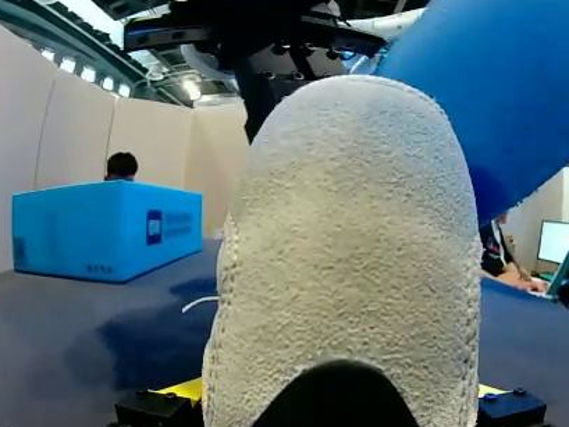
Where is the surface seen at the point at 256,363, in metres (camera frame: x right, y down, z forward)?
(-0.006, 0.029, 0.052)

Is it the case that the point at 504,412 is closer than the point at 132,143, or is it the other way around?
the point at 504,412

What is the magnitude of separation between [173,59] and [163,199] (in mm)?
5468

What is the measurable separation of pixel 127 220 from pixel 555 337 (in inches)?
21.43

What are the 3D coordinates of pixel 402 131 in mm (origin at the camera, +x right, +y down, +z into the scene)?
(26, -20, 62)

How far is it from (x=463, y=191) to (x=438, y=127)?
0.017 metres

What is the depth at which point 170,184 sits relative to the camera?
8.630 ft

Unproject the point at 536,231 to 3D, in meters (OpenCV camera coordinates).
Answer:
(2.206, 0.058, 1.910)

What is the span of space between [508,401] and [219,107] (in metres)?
2.922

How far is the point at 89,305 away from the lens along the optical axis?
0.872ft

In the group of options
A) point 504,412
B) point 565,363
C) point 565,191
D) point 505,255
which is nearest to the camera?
point 504,412

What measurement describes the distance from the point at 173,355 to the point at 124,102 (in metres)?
2.668

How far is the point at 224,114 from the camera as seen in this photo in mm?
2647

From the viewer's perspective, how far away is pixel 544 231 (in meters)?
1.789

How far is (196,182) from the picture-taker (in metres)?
2.705

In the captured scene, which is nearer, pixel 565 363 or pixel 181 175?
pixel 565 363

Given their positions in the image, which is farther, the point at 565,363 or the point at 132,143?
the point at 132,143

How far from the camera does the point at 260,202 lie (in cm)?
6.4

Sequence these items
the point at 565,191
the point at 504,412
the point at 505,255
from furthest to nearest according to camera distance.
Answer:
the point at 565,191
the point at 505,255
the point at 504,412

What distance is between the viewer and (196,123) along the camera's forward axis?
2.740 meters

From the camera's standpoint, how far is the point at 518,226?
188.4 cm

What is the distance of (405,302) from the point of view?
5.1 cm

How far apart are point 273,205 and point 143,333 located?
0.215 meters
